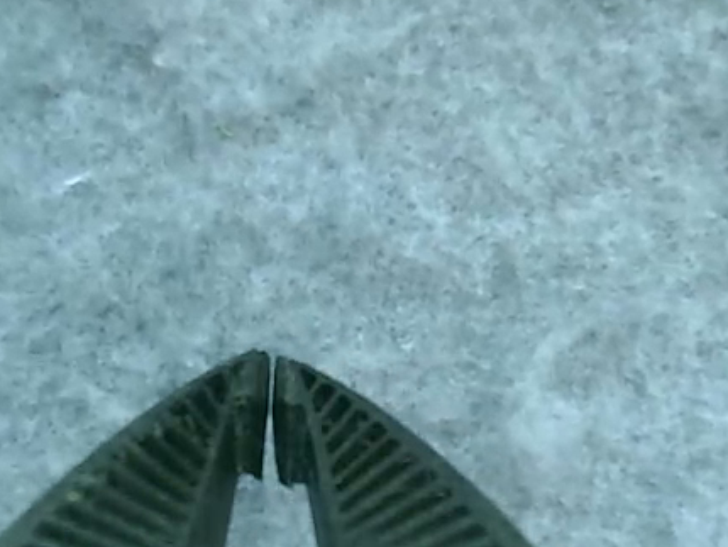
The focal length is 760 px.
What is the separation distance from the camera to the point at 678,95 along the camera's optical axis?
0.466 ft

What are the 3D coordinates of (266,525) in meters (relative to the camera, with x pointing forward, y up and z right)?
(0.134, -0.043, -0.017)

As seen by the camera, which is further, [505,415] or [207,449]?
[505,415]

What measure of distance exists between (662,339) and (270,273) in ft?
0.231

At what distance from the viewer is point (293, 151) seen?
0.457 ft

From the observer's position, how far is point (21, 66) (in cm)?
14.0

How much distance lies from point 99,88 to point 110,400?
0.057m

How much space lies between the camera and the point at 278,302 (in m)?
0.137

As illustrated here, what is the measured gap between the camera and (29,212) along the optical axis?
137 millimetres

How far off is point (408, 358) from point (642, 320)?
42 millimetres

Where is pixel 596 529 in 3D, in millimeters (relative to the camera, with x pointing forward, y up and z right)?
(135, -43, 39)

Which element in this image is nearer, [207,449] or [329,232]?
[207,449]

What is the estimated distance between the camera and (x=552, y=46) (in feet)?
0.468

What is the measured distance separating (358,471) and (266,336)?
4.2cm

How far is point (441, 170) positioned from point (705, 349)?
0.056 metres

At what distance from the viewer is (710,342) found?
0.138 metres

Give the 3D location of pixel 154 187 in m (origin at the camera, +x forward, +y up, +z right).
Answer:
(0.138, 0.016, -0.038)

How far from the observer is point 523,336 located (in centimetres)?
13.7

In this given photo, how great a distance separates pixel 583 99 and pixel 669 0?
0.025 meters

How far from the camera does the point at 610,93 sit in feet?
0.466
